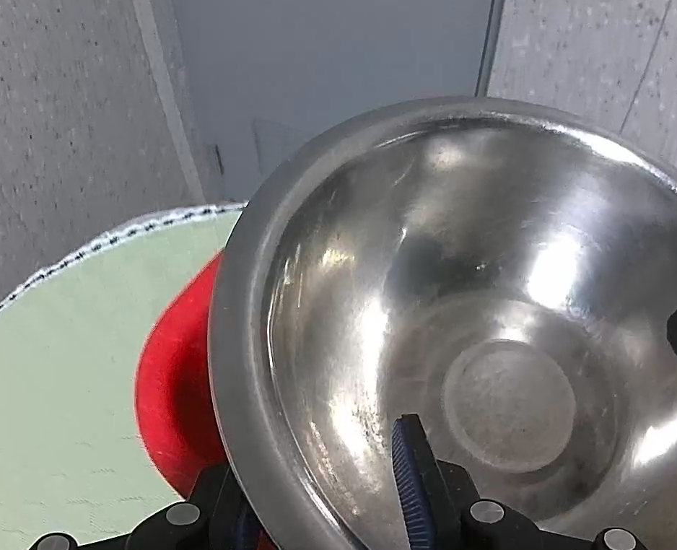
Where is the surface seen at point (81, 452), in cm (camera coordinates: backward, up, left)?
(-17.5, -8.3, 12.1)

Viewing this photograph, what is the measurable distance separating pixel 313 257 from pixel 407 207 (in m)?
0.05

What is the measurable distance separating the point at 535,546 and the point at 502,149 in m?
0.17

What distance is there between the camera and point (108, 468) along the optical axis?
171 mm

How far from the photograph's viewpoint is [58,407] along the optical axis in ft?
0.62

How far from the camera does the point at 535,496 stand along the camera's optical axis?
0.17 meters

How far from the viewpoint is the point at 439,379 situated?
0.626ft

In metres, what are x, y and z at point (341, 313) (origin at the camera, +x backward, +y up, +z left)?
(-0.172, -0.015, -0.001)

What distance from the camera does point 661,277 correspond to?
0.18m

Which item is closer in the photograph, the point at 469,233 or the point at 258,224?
the point at 258,224

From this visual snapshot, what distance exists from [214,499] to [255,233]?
7.9 centimetres

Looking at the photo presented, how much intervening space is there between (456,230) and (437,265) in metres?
0.02

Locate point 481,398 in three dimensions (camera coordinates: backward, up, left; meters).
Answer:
(-0.190, -0.055, -0.065)

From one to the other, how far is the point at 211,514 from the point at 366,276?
0.392ft

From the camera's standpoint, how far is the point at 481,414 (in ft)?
0.61

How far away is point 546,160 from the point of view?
19.1 cm

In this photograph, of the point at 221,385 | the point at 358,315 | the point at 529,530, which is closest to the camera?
the point at 529,530

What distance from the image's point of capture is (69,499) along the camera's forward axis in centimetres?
16.2

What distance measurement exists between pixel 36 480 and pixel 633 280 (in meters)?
0.31

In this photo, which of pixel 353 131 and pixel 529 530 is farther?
pixel 353 131

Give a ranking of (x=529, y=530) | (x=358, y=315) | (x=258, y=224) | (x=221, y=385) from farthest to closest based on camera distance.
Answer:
(x=358, y=315)
(x=258, y=224)
(x=221, y=385)
(x=529, y=530)

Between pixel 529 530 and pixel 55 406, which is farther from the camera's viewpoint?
pixel 55 406

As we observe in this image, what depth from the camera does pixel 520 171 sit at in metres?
0.19
